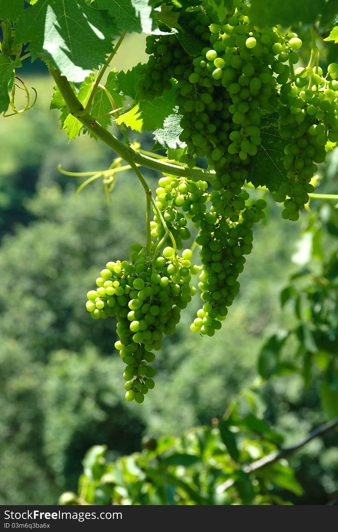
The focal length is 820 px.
The grape bunch seen at 143,308 from the grapevine leaf seen at 269,157, distance (cm)? Answer in JSON. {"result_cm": 18.9}
Looking at the picture, what's the actual width of the vine stem seen at 115,142 (cm)? Answer in JSON. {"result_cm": 1.1}
How wide is the grape bunch seen at 143,308 from the gripper's point of view (cm)? Answer in JSON. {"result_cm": 9.2}
What's the end-to-end length of the leaf stem seen at 102,73 (cm)? Answer in JSON. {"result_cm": 9.1}
How far does the vine stem seen at 115,142 lie from the point of view of this shot (cm)? Answer in JSON. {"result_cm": 79.5}
